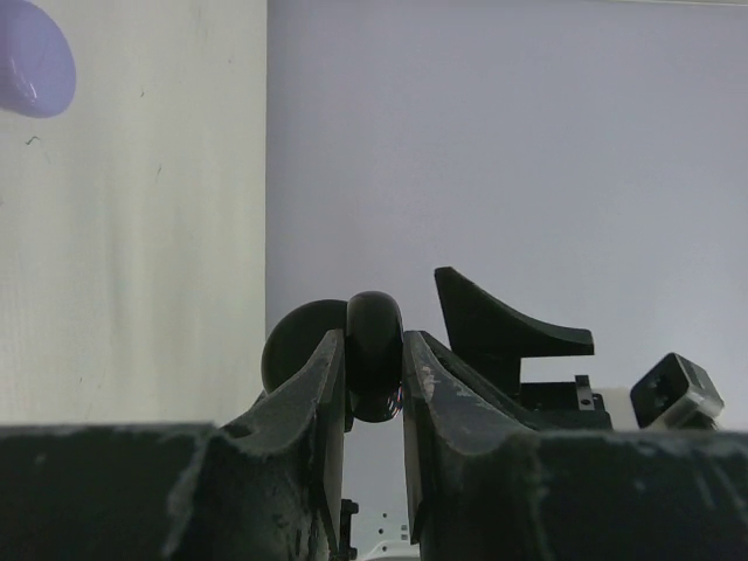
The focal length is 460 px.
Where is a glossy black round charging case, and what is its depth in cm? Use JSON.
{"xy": [374, 316], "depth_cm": 14.7}
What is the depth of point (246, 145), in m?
0.61
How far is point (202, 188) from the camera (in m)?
0.46
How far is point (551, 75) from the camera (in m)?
0.76
